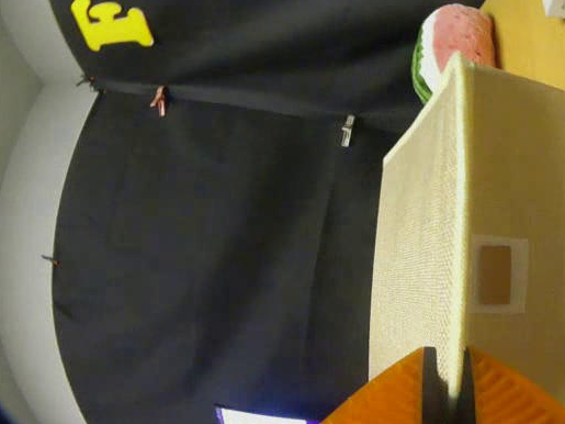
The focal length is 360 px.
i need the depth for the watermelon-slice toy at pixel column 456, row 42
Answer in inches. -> 17.3 in
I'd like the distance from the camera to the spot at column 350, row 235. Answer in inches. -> 42.4 in
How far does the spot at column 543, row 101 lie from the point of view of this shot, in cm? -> 14.0 cm
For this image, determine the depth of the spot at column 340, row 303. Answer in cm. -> 105.7 cm
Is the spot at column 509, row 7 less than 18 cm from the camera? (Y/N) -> N
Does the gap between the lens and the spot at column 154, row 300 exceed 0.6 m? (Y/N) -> Y
